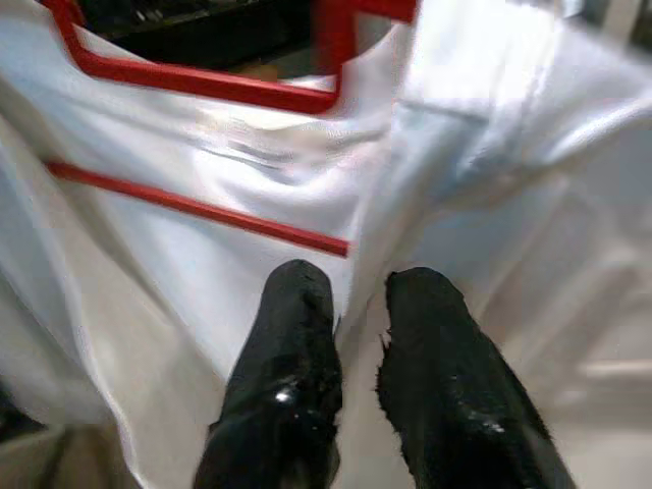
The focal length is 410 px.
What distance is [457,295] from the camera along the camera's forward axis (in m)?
0.085

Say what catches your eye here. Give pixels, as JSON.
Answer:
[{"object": "red hanger", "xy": [205, 209]}]
